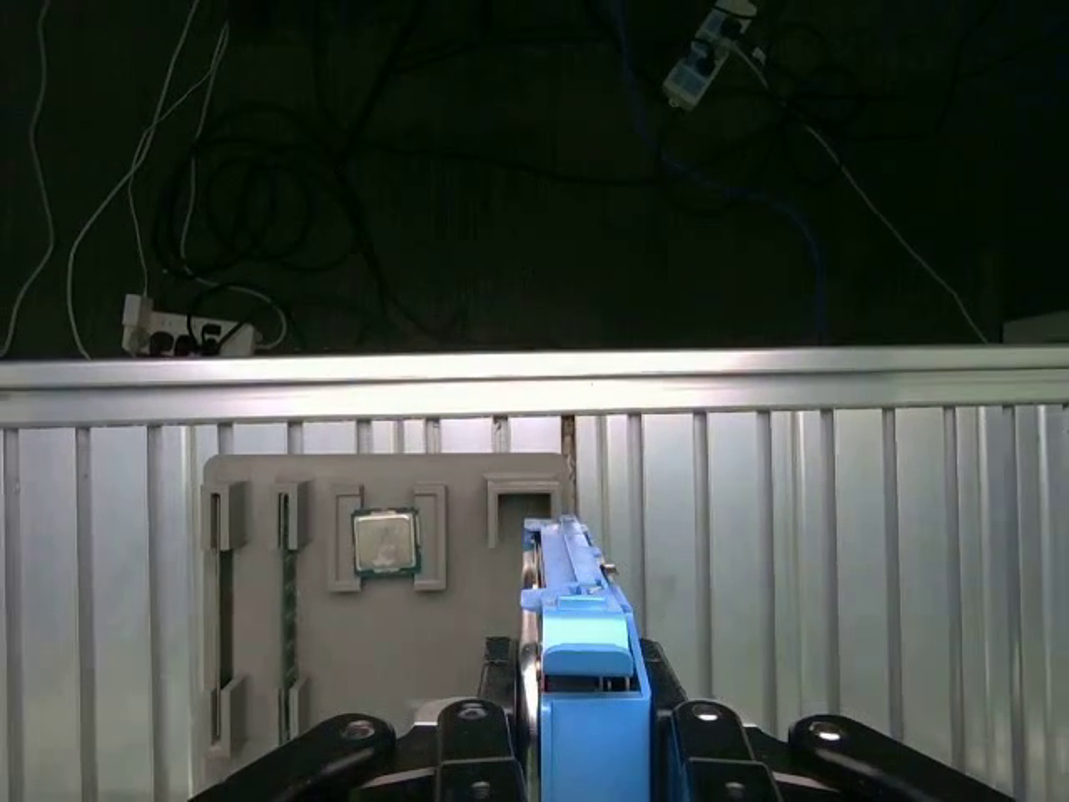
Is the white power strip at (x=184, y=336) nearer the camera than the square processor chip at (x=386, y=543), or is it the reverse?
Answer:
Closer: the square processor chip
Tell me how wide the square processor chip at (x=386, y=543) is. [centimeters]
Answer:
My estimate is 3.6 centimeters.
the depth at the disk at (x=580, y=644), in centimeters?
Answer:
12.8 centimeters from the camera.
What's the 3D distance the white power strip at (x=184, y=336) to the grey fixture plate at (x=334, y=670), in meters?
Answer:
My estimate is 0.981 meters.
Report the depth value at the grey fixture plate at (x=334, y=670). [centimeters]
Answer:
It's about 37.3 centimeters away.
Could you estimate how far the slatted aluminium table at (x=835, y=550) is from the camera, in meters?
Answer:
The depth is 0.404 meters.
